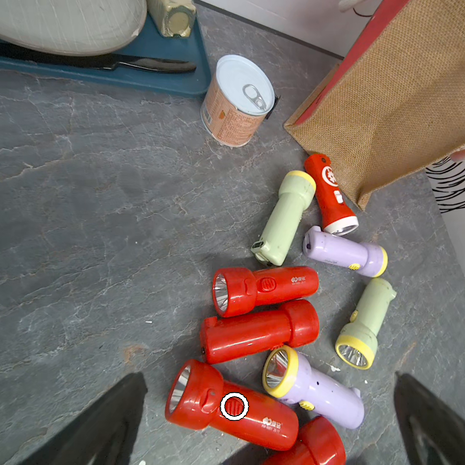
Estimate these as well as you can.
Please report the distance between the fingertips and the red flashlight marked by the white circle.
about 152 millimetres
